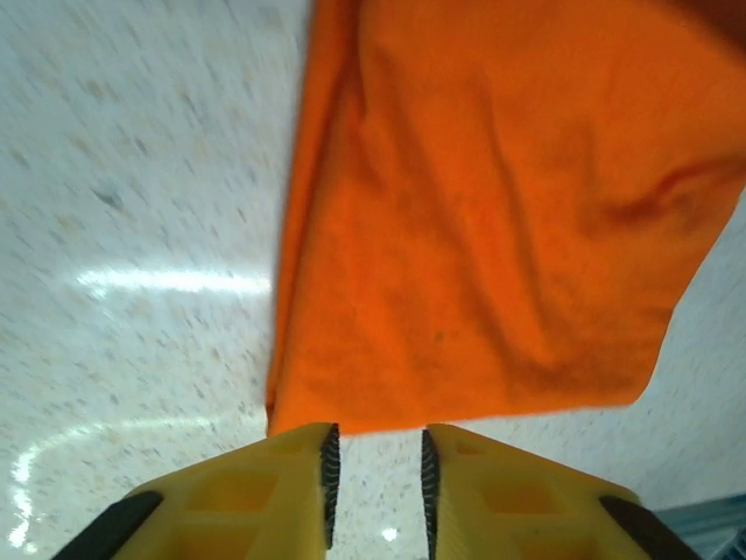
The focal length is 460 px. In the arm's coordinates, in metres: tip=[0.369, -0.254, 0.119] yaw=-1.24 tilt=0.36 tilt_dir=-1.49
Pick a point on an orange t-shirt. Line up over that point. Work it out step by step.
Orange t-shirt: at (490, 209)
Where the gripper would land: (292, 238)
Gap right in the picture ≈ 0.080 m
Gap up in the picture ≈ 0.005 m
Picture right, in the arm's axes = (cos(yaw), sin(yaw)) = (cos(-1.24), sin(-1.24)) = (0.325, -0.946)
Picture up, in the arm's axes = (-sin(yaw), cos(yaw)) = (0.946, 0.325)
Move = gap right * picture right + gap up * picture up = 0.080 * (0.325, -0.946) + 0.005 * (0.946, 0.325) = (0.031, -0.074) m
Goal = tip + move = (0.369, -0.254) + (0.031, -0.074) = (0.400, -0.328) m
Length of the move = sqrt(0.031^2 + (-0.074)^2) = 0.080 m
Lined up before moving (within 0.02 m)? 0.080 >= 0.02, so no
